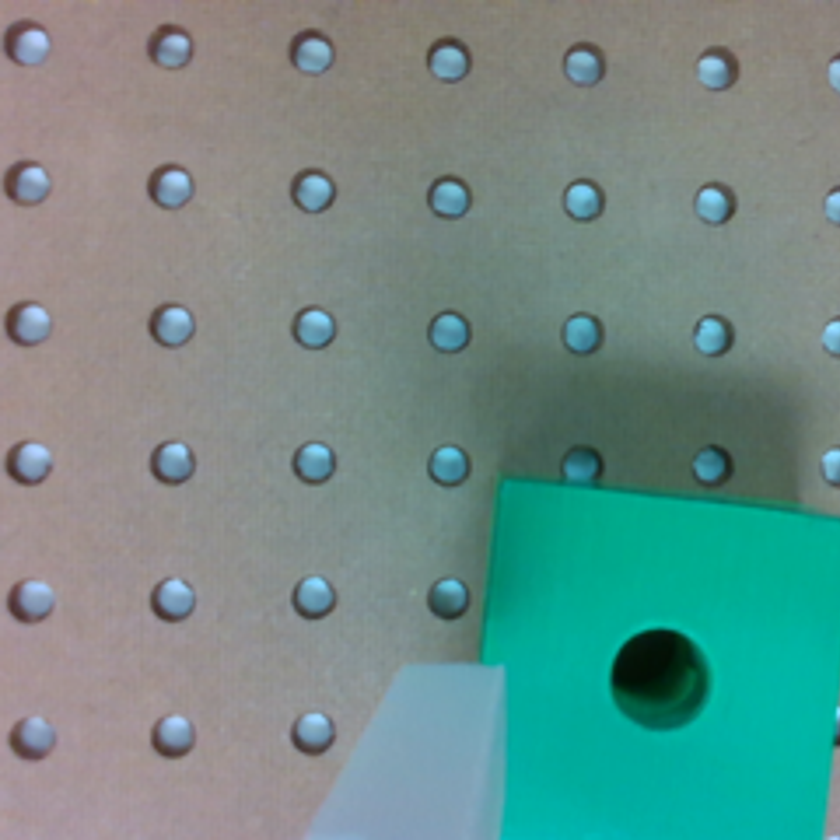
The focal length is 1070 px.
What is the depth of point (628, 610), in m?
0.175
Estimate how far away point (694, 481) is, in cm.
20.7
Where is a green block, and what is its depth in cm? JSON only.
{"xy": [705, 701], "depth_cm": 17.8}
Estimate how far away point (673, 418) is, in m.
0.206
